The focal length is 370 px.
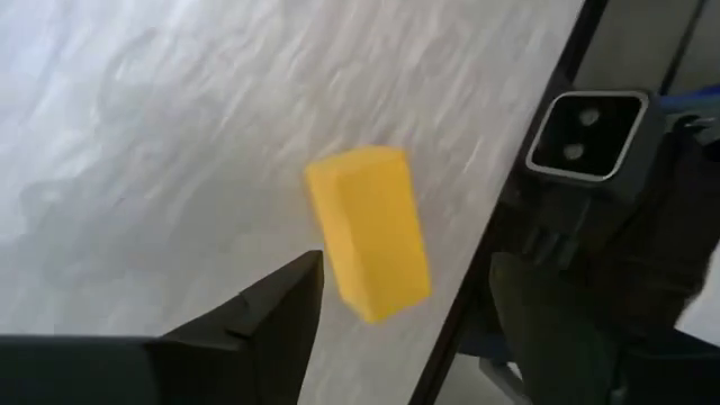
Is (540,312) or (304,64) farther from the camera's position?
(304,64)

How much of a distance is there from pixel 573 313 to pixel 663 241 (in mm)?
580

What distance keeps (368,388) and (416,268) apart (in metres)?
0.08

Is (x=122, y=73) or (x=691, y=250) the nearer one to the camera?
(x=122, y=73)

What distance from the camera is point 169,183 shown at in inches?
4.93

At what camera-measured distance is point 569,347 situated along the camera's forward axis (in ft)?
0.22

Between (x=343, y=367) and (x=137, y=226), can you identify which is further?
(x=343, y=367)

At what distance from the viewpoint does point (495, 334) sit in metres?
0.22

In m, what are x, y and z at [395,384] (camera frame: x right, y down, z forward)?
(0.017, 0.095, 0.195)

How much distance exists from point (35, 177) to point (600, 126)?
217mm

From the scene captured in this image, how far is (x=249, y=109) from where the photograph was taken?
13.2 cm

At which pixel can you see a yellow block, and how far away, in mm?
[370, 231], 130 mm

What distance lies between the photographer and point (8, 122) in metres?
0.10

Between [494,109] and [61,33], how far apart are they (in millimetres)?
176

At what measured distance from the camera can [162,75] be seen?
4.64 inches

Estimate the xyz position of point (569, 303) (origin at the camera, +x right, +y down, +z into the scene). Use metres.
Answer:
(0.040, 0.019, 0.070)

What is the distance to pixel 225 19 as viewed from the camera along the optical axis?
0.403 ft

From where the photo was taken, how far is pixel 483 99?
0.18 meters
